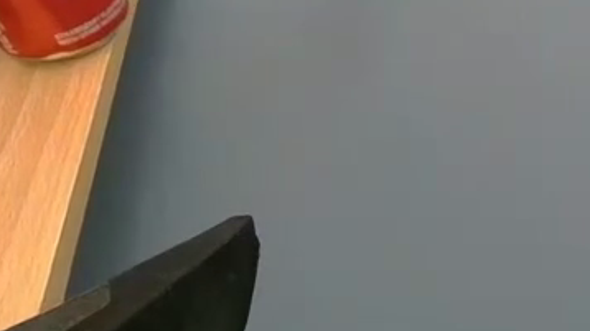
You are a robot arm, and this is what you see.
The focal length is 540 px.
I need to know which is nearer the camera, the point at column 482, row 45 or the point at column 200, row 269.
The point at column 200, row 269 is closest.

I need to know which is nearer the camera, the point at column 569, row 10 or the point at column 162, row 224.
The point at column 162, row 224 is closest.

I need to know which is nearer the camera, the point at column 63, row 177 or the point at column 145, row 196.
The point at column 63, row 177 is closest.

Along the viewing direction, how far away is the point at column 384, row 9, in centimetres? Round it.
Around 39 centimeters.

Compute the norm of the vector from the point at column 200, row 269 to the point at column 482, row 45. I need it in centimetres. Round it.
approx 31 centimeters

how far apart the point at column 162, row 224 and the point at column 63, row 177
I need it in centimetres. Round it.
Roughly 5 centimeters in a straight line.

